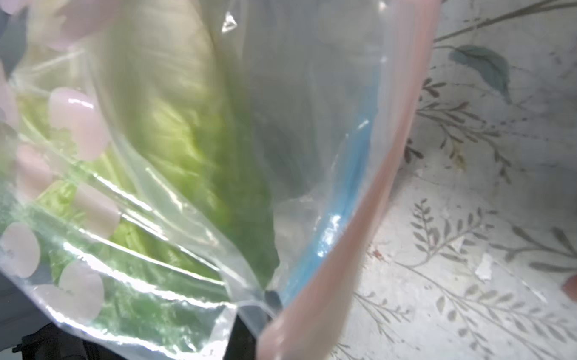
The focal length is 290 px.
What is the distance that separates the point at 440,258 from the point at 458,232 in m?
0.01

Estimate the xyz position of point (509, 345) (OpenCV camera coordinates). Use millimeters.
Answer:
(86, 60, 128)

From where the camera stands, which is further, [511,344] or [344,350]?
[344,350]

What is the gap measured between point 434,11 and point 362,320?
151 millimetres

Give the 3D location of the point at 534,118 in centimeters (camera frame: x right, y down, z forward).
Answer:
(8.8, -2.2, 11.0)

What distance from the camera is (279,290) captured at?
0.17 m

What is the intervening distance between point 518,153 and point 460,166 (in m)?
0.02

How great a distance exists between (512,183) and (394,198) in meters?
0.05

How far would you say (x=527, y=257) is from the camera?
0.12 m

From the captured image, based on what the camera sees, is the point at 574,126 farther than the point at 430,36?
No

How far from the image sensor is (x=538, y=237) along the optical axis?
0.380ft

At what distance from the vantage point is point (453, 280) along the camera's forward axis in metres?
0.14

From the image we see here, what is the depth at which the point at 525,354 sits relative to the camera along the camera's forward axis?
125 millimetres

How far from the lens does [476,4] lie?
11.3cm

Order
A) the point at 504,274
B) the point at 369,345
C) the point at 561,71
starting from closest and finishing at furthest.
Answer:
the point at 561,71, the point at 504,274, the point at 369,345

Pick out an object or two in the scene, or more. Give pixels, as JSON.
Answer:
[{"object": "pink-and-blue zip strip", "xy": [390, 142]}]

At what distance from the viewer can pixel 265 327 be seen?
8.3cm

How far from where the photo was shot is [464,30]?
117 mm
